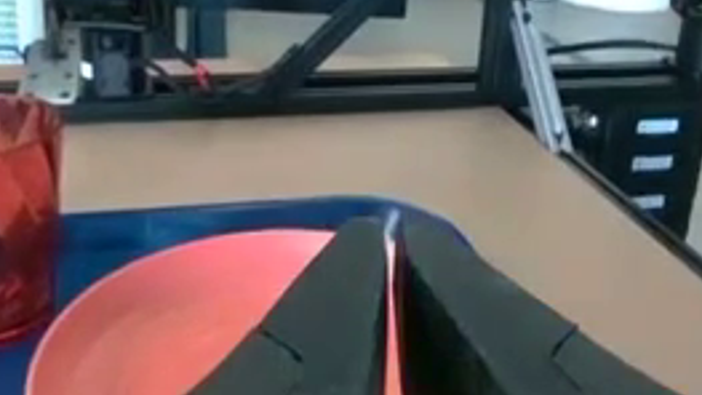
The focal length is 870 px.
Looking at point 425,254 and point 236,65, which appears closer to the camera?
point 425,254

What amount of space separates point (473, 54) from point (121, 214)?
0.549 metres

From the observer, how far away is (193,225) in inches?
24.61

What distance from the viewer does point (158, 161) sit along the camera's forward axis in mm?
776

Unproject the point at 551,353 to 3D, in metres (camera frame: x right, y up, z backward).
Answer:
(0.016, -0.012, -0.072)

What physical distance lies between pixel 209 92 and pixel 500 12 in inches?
12.48

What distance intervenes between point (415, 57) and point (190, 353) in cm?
63.1

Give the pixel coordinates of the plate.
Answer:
(196,350)

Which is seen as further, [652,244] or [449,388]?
[652,244]

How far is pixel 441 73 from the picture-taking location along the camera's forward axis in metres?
0.980

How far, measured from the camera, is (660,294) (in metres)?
0.610

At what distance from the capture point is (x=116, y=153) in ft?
2.588

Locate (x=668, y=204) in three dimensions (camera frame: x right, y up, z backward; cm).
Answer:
(37.4, -0.5, -104.2)

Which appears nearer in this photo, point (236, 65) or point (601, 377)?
point (601, 377)

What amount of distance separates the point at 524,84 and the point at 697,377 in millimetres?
425

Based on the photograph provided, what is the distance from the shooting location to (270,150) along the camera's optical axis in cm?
81.9

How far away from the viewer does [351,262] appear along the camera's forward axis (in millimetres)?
91

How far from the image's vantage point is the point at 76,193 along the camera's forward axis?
710mm
